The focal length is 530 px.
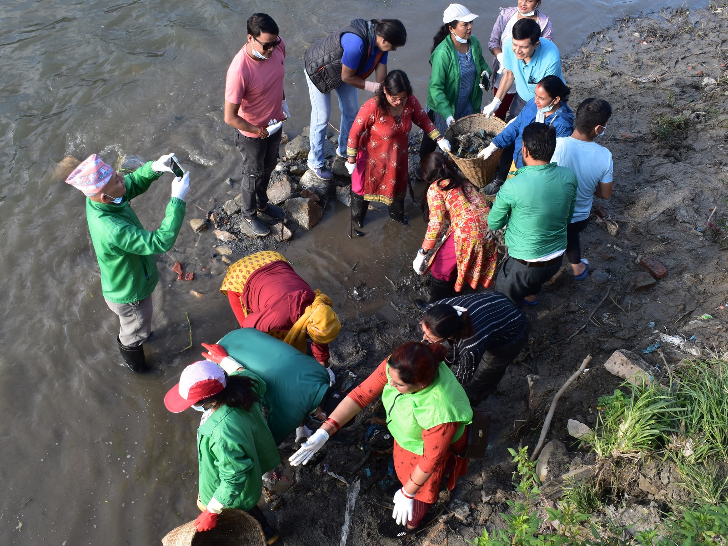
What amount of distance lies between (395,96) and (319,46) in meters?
1.16

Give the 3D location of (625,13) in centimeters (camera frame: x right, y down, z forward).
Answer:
(499, -494, 973)

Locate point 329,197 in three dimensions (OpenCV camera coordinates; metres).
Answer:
(-0.39, -0.86, 6.00)

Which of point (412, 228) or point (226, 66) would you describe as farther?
point (226, 66)

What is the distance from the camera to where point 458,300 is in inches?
139

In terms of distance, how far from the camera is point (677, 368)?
361 cm

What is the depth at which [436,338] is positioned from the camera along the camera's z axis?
3071mm

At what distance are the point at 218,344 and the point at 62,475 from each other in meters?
1.71

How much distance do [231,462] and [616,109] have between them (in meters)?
6.84

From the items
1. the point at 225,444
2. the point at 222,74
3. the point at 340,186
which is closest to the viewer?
the point at 225,444

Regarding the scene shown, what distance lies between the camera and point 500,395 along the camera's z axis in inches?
164

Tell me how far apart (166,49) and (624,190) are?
6.85 m

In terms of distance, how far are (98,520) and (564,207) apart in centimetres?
395

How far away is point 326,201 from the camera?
5.97 m

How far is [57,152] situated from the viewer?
261 inches

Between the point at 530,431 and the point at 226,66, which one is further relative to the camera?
the point at 226,66

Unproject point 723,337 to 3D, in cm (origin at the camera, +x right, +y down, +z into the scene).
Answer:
(282, 50, 401)

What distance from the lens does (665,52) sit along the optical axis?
8430 mm

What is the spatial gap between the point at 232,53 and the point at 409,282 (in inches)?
205

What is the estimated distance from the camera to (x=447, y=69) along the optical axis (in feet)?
17.0

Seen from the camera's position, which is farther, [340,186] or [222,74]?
[222,74]

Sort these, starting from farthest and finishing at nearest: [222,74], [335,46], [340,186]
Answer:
[222,74] > [340,186] > [335,46]

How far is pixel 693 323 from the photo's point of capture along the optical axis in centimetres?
422
